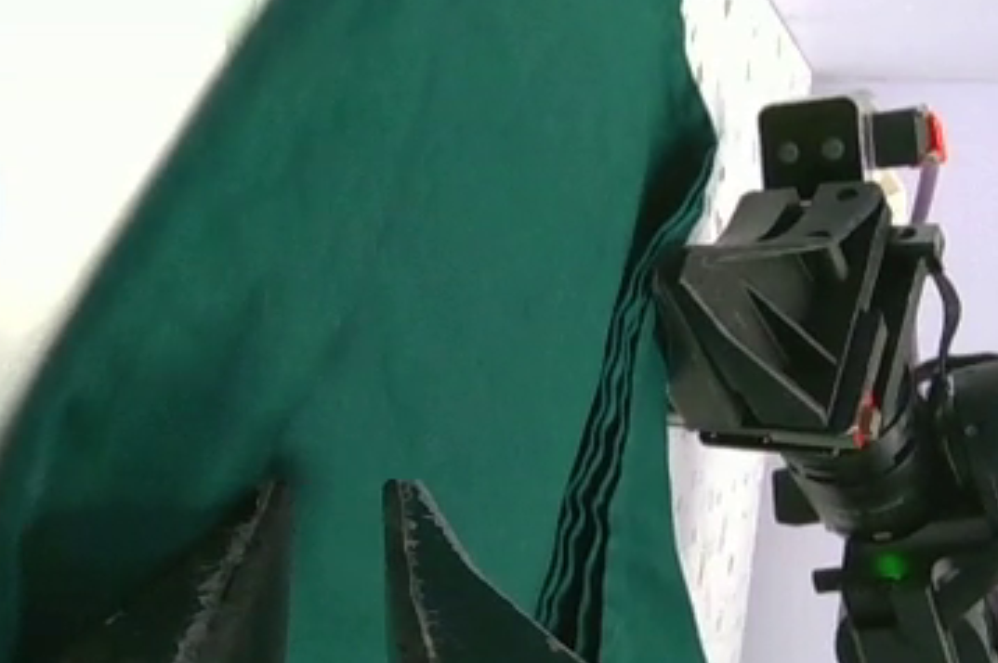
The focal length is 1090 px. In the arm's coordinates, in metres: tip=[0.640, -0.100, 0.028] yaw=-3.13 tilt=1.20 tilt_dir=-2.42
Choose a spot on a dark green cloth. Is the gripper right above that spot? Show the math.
Dark green cloth: at (369, 279)
Where the gripper would land: (290, 480)
Gap right in the image ~ 0.023 m
Gap up in the image ~ 0.025 m
Image right, in the arm's axes = (cos(yaw), sin(yaw)) = (cos(-3.13), sin(-3.13)) = (-1.000, -0.012)
Image up, in the arm's axes = (-sin(yaw), cos(yaw)) = (0.012, -1.000)
Move = gap right * image right + gap up * image up = 0.023 * (-1.000, -0.012) + 0.025 * (0.012, -1.000) = (-0.023, -0.025) m
Goal = tip + move = (0.640, -0.100) + (-0.023, -0.025) = (0.617, -0.125) m
Distance to move = sqrt((-0.023)**2 + (-0.025)**2) = 0.034 m
Lined up (within 0.02 m)? 0.034 >= 0.02, so no
